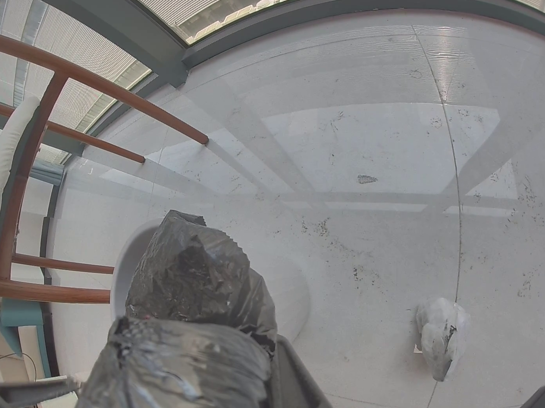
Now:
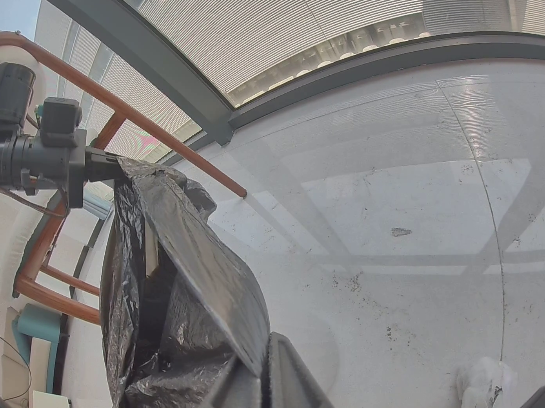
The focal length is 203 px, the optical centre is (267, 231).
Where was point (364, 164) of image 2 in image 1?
[331, 108]
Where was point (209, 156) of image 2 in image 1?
[162, 101]
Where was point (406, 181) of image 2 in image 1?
[373, 128]
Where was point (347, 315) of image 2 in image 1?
[317, 257]
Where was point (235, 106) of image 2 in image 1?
[189, 42]
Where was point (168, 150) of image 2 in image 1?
[116, 101]
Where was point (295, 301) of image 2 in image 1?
[267, 247]
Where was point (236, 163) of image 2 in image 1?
[193, 104]
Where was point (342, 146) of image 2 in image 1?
[309, 87]
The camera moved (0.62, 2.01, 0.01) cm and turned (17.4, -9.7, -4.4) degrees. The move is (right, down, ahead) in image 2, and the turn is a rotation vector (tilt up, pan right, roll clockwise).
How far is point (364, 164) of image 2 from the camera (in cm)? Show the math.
Same point in image 1: (331, 108)
Lens distortion: too large to triangulate
Depth ≈ 40.5 cm
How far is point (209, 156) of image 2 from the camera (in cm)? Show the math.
Same point in image 1: (162, 101)
Lens distortion: too large to triangulate
Depth ≈ 90.8 cm
